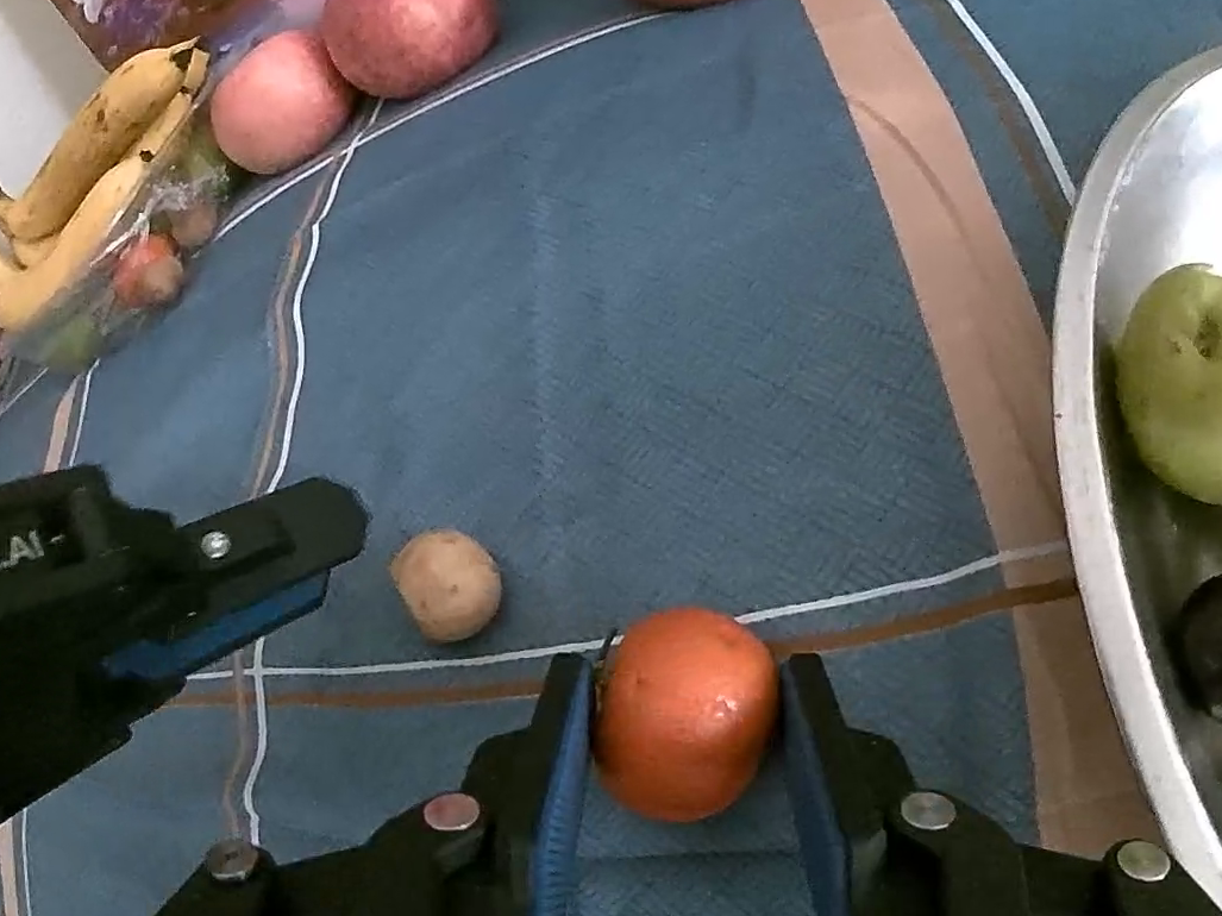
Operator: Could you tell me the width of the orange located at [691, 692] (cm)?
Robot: 2.8 cm.
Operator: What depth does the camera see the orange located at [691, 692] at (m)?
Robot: 0.111 m.
